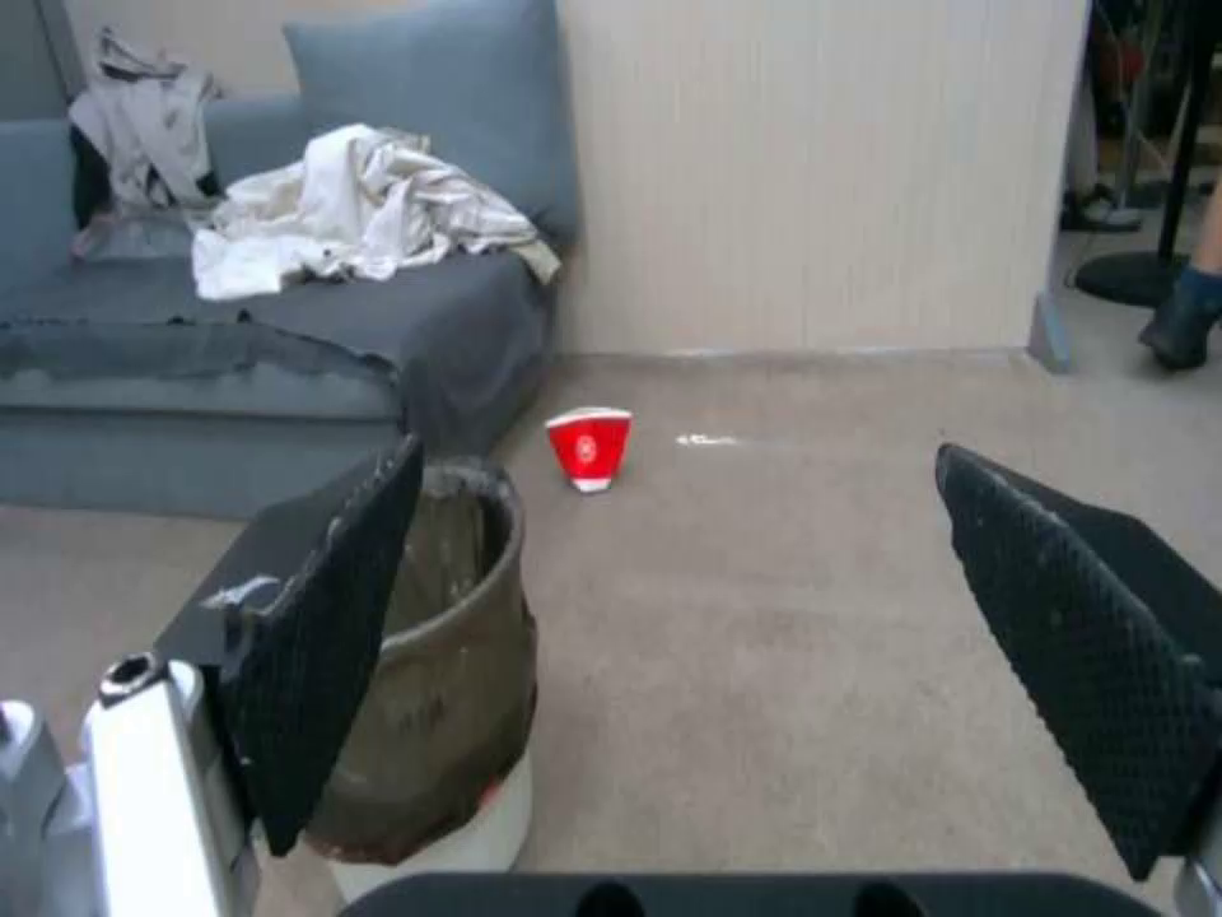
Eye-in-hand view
i wonder if the red-and-white paper bowl at [587, 437] is wider than 62 millimetres
yes
depth of the trash can at [434, 755]
[mm] Number only.
473
Work out how far the trash can at [434, 755] is from the red-and-white paper bowl at [587, 437]. [mm] Number only.
675
